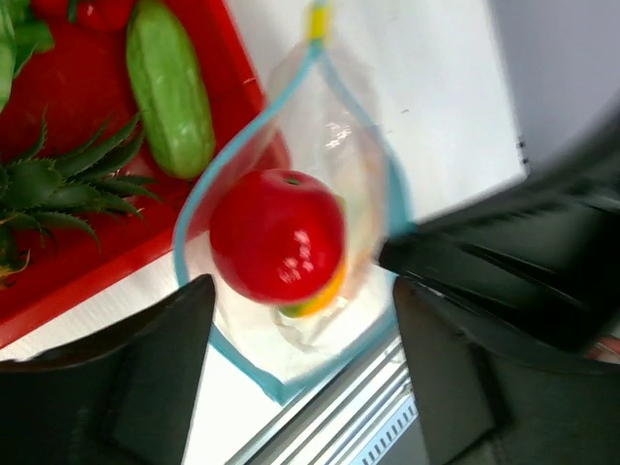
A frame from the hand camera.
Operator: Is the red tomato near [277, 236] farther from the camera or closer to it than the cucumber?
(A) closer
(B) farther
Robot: A
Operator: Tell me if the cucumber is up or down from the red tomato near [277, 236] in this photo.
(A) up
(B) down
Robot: A
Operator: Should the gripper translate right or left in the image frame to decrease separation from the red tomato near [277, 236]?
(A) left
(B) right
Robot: A
